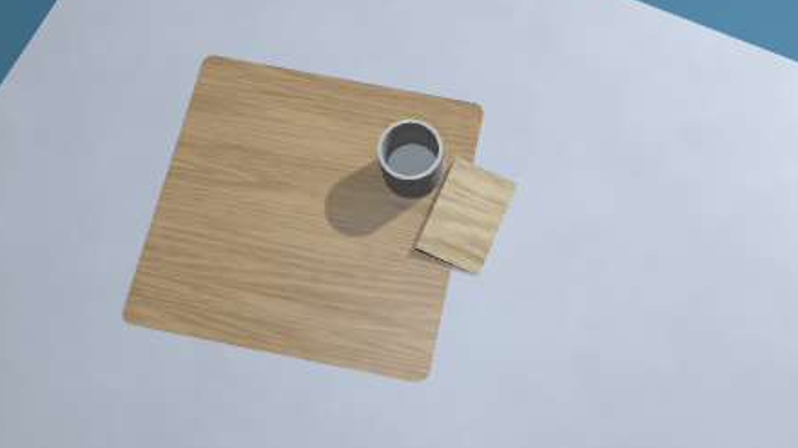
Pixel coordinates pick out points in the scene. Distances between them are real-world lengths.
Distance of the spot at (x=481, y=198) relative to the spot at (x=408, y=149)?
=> 8.3 cm.
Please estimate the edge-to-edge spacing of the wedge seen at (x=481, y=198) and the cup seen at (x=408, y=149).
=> 0.6 cm.
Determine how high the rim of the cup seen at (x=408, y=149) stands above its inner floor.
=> 4.8 cm.
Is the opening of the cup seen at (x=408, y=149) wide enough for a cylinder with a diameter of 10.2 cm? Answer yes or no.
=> No.
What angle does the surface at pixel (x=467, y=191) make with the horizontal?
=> 9°.
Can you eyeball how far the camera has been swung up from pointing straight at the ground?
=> 18°.
